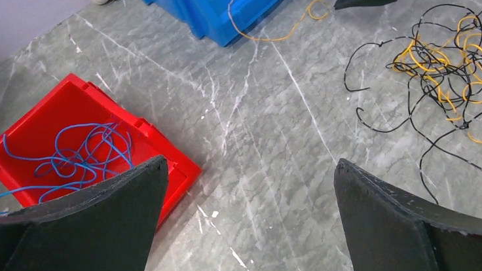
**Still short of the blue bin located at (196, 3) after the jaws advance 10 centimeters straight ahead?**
yes

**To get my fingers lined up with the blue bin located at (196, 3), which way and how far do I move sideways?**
left: 7.3 centimeters

